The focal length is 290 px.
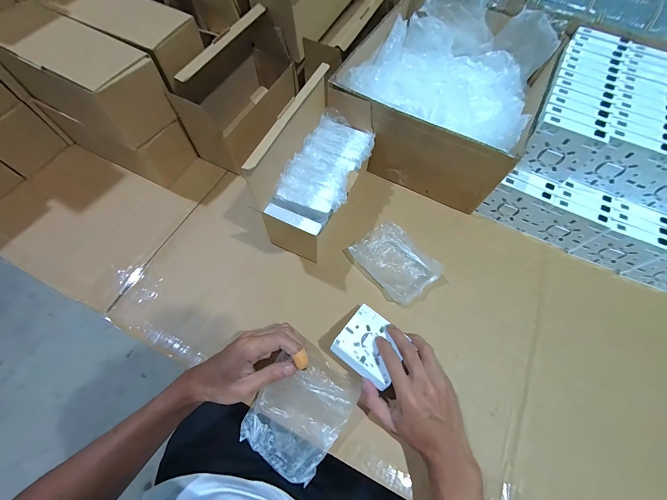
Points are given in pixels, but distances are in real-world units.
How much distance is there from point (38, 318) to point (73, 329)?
166 mm

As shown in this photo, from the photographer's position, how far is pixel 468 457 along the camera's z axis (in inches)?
12.79

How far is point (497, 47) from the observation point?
54.8cm

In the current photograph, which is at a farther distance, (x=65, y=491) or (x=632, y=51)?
(x=632, y=51)

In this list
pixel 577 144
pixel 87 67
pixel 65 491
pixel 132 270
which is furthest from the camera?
pixel 87 67

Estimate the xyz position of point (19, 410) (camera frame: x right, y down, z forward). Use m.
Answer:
(-1.089, 0.557, 1.001)

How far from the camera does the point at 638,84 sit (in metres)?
0.437

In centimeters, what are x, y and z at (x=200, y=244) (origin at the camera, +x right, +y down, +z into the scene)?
(-22.8, -0.9, 49.4)

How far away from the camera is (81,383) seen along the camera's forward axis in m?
1.026

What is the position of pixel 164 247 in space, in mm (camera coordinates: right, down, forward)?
(-283, -4, 484)

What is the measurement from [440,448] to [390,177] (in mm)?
424

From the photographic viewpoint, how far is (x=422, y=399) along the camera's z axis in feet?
1.068

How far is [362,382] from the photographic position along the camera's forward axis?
1.198ft

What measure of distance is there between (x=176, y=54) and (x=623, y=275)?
2.662 feet

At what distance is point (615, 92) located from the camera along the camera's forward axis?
0.427m

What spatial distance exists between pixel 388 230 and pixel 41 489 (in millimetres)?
528

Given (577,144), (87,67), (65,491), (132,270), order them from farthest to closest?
(87,67)
(132,270)
(577,144)
(65,491)

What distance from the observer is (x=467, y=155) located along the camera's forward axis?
0.429m

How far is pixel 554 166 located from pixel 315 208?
0.376 m

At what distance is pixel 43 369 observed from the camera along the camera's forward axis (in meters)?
1.075

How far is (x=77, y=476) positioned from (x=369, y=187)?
1.836 feet

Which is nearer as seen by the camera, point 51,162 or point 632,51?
point 632,51

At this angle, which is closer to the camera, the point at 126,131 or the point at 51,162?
the point at 126,131
